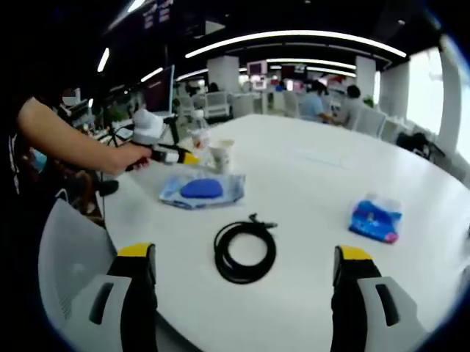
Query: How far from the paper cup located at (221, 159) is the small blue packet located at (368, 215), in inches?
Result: 15.6 in
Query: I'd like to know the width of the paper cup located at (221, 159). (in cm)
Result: 5.3 cm
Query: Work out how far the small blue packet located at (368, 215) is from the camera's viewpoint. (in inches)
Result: 9.6 in
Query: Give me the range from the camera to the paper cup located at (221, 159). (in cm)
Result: 42.6 cm
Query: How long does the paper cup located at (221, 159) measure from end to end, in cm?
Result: 10.3 cm
